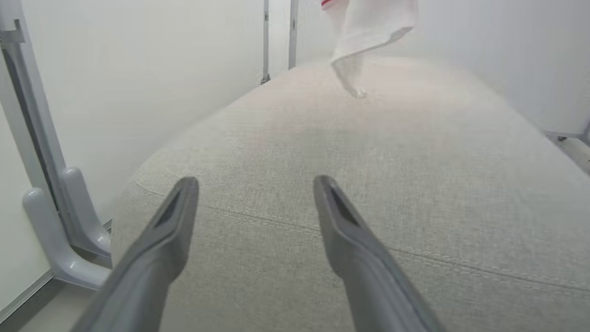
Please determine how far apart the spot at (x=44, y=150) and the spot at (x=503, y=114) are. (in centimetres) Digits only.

74.9

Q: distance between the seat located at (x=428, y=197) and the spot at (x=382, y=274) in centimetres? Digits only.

24.7

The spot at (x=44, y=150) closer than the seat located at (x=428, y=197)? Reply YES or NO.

NO

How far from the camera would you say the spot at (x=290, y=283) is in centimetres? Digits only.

27.5

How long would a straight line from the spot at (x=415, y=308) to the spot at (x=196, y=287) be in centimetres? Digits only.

29.5

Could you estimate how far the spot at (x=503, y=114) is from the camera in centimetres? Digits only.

47.2

